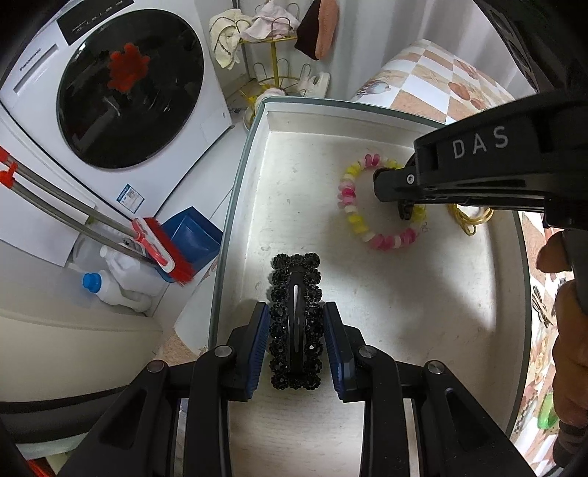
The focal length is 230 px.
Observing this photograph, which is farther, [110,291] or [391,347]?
[110,291]

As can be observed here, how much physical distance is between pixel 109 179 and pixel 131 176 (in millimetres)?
80

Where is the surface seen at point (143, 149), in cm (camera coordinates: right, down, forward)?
(-47.3, -31.2, 53.2)

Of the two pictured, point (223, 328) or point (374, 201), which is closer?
point (223, 328)

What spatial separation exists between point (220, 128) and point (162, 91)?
1.212 feet

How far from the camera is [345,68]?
24.82 inches

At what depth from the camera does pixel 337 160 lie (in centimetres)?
15.8

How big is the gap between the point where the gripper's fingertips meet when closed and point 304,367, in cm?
3.5

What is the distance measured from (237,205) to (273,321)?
0.07 metres

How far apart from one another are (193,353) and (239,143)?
0.93m

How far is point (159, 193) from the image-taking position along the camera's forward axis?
0.70 m

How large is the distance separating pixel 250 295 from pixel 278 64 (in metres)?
1.07

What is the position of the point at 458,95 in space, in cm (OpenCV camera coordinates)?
(23.4, -22.5, 20.6)

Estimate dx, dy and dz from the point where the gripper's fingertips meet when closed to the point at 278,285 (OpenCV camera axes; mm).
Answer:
(-10, -14, -1)

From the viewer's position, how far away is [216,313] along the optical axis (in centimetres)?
10.0

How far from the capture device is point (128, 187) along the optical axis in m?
0.56

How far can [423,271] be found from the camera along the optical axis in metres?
0.13

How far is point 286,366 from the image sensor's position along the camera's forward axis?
110 mm

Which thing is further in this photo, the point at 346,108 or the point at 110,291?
the point at 110,291

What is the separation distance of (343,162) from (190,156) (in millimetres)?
799

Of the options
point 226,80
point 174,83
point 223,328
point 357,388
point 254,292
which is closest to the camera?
point 357,388

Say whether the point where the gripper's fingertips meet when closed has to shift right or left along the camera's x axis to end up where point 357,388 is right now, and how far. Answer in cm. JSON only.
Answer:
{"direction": "right", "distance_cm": 2.1}

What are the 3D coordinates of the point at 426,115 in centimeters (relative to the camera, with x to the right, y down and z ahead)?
(14.1, -14.8, 18.5)

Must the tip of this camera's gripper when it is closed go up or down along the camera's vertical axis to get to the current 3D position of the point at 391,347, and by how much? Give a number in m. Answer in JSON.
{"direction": "down", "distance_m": 0.024}

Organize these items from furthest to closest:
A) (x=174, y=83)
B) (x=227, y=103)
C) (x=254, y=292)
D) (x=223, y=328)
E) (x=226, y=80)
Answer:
(x=227, y=103), (x=226, y=80), (x=174, y=83), (x=254, y=292), (x=223, y=328)

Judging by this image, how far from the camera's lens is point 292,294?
0.395 feet

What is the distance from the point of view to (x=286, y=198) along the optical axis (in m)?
0.15
